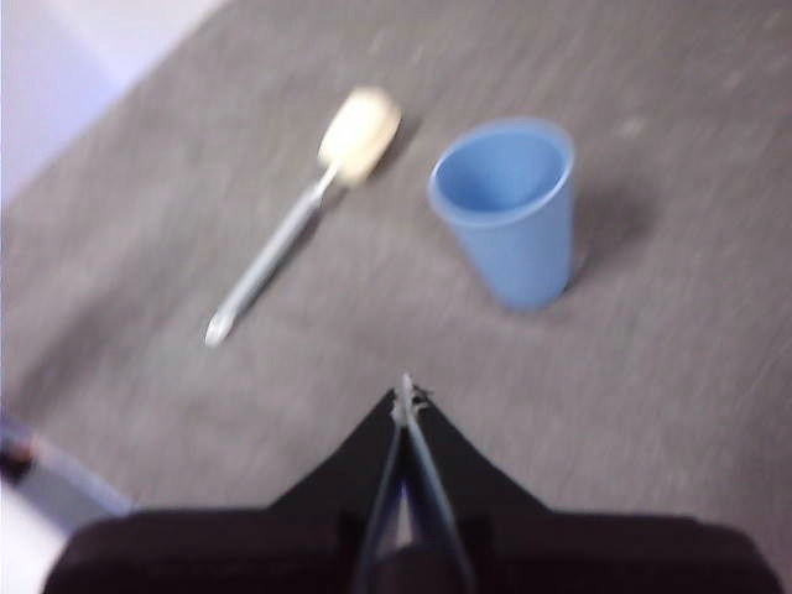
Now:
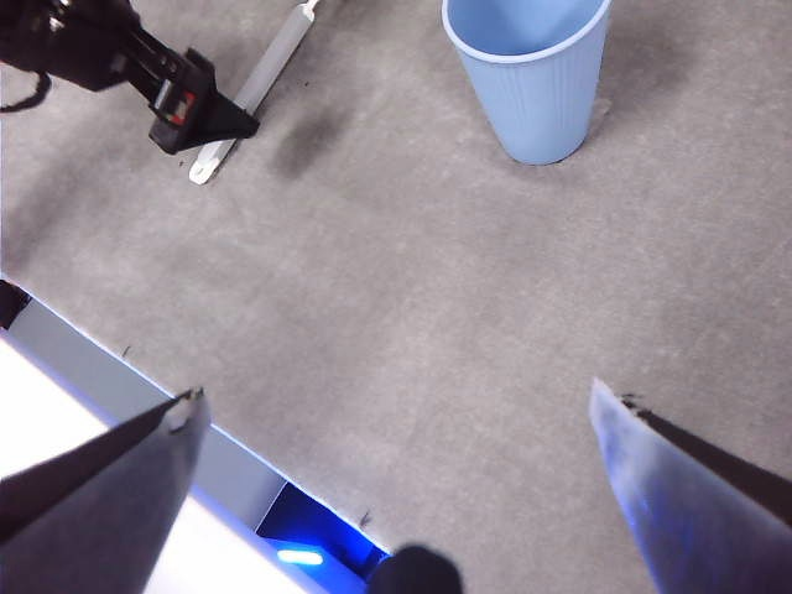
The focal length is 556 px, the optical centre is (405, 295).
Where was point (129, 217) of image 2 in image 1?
[147, 372]
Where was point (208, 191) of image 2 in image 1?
[223, 347]
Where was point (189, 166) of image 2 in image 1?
[207, 327]
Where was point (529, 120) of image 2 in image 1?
[515, 265]
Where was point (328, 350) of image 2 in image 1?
hidden
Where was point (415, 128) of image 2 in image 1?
[415, 280]
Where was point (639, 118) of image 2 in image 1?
[615, 263]
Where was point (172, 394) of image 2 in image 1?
hidden
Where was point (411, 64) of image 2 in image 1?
[410, 230]
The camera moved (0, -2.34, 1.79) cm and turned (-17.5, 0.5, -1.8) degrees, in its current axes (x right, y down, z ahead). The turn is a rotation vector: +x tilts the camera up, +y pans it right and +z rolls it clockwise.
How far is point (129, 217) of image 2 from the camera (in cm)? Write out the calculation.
In image 1: (147, 372)
Lens distortion: small
With the camera's turn undone = (147, 372) rotated by (17.5, -0.5, 1.8) degrees = (140, 192)
Parallax in y = 192 - 217 = -25 px
Pixels from centre = 192 - 295 = -103 px
Depth = (focal length · move down - pixels from centre · move ahead) / parallax = (556 · (-2.34) - (-103) · 1.79) / (-25) = (-1301.04 - (-184.37)) / (-25) = -1116.67 / (-25) = 44.7 cm
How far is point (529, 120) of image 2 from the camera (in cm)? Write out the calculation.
In image 1: (515, 265)
Lens distortion: small
With the camera's turn undone = (515, 265) rotated by (17.5, -0.5, 1.8) degrees = (521, 90)
Parallax in y = 90 - 120 = -30 px
Pixels from centre = 90 - 295 = -205 px
Depth = (focal length · move down - pixels from centre · move ahead) / parallax = (556 · (-2.34) - (-205) · 1.79) / (-30) = (-1301.04 - (-366.95)) / (-30) = -934.09 / (-30) = 31.1 cm
